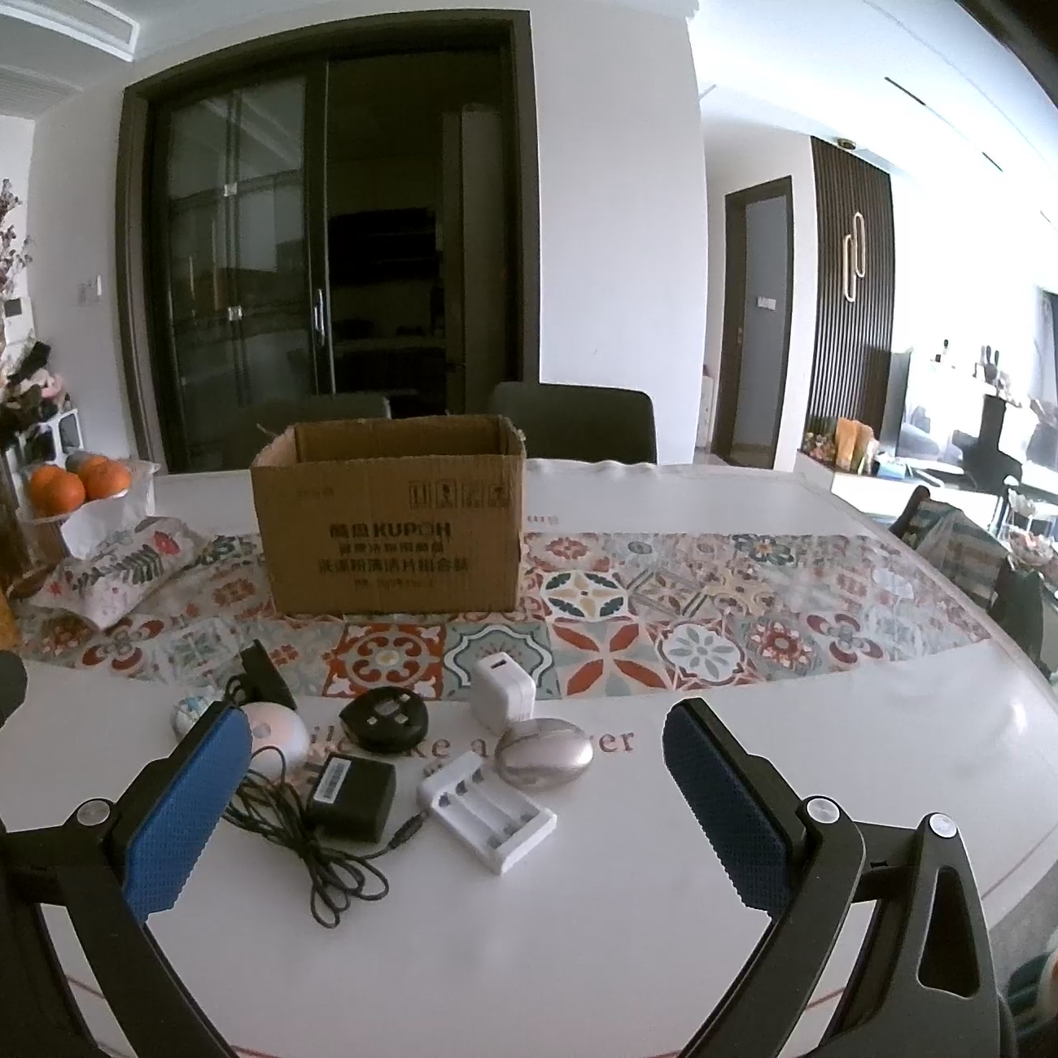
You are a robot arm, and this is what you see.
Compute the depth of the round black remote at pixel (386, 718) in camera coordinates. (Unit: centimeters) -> 32
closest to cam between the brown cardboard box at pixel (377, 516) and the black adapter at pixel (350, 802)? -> black adapter
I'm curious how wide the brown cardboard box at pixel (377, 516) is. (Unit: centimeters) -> 23
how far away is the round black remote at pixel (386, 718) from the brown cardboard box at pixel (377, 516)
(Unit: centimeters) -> 17
